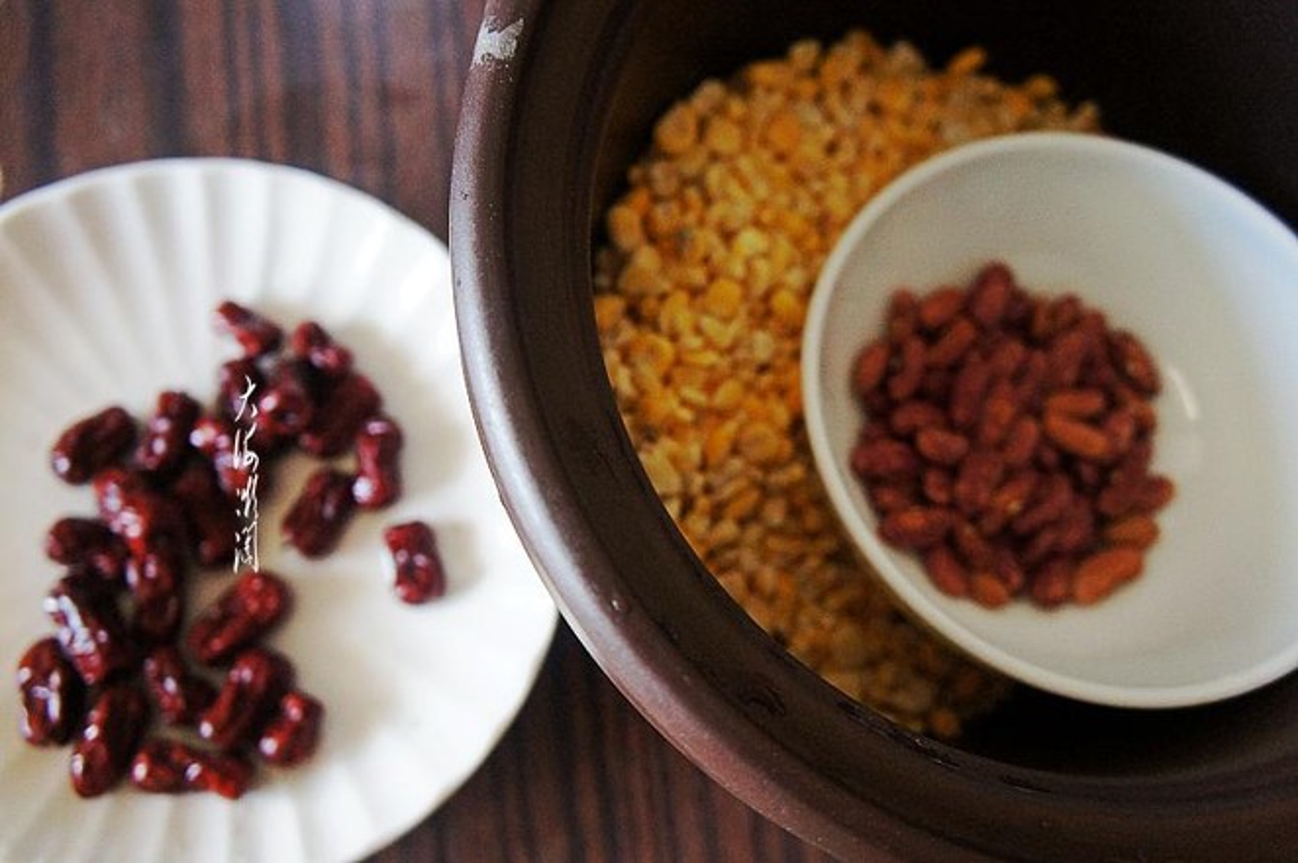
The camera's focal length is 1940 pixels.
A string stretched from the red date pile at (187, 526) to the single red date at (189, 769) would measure 6 centimetres.
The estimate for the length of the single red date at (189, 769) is 3 centimetres.
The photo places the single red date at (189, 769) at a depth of 43 centimetres.
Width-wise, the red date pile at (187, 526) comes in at 9 centimetres.
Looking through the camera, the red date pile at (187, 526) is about 45 centimetres away.
